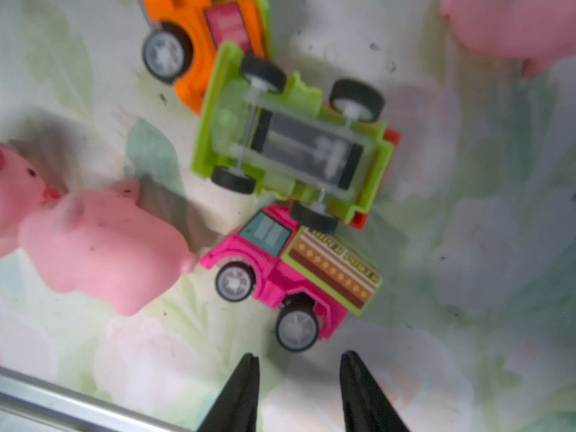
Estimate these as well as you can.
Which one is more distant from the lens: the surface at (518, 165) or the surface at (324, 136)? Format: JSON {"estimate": "surface at (518, 165)"}
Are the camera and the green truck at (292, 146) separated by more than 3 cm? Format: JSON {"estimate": true}
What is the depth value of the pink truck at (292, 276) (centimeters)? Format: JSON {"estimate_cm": 8}
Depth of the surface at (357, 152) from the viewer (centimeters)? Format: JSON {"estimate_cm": 6}
